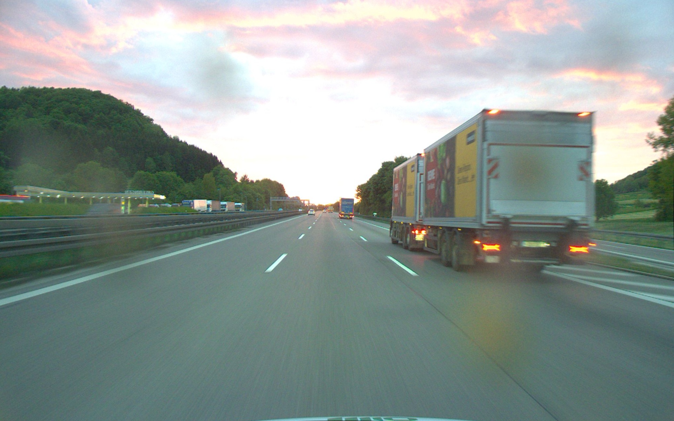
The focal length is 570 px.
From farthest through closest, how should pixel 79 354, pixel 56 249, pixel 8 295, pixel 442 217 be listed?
pixel 442 217 → pixel 56 249 → pixel 8 295 → pixel 79 354

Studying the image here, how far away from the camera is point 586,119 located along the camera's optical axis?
11991 millimetres

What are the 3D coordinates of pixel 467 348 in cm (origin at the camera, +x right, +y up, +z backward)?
(145, -157, -658)

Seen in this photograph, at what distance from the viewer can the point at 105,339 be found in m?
6.92

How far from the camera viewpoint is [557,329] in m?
7.79

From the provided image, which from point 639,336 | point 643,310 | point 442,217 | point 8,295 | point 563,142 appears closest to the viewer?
point 639,336

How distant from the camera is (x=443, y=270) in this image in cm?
1619

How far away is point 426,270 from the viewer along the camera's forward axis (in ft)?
52.8

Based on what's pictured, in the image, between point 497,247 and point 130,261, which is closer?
point 497,247

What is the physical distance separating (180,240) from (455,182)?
15178 millimetres

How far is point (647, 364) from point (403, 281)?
749 cm

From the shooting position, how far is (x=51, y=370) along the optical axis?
5567 millimetres

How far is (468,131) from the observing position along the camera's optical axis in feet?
47.0

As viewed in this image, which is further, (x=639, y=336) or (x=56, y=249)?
(x=56, y=249)

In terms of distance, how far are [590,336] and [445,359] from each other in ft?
8.08

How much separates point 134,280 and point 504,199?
324 inches

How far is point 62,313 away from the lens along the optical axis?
8.52 m

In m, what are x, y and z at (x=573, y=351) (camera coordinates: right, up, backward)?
(2.66, -1.58, -6.53)

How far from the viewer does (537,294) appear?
448 inches

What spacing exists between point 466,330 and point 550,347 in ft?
4.07

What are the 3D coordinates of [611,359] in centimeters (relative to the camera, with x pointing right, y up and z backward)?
(292, -158, -616)

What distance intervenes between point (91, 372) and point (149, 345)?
1090 millimetres

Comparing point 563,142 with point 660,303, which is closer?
point 660,303
